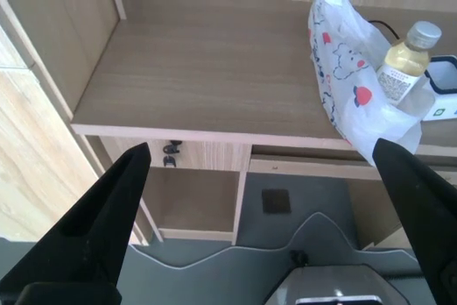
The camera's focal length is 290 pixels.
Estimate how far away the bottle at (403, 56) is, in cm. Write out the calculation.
True span: about 6.0 cm
Edge pixels: (391, 46), (423, 72)
Apparent span = sqrt((423 - 391)^2 + (72 - 46)^2) = 41 px
Distance = focal length * true span / apparent span = 290 * 6.0 / 41 = 42.4 cm
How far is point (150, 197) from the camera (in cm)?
87.8
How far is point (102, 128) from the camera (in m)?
0.497
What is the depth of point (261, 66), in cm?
61.6
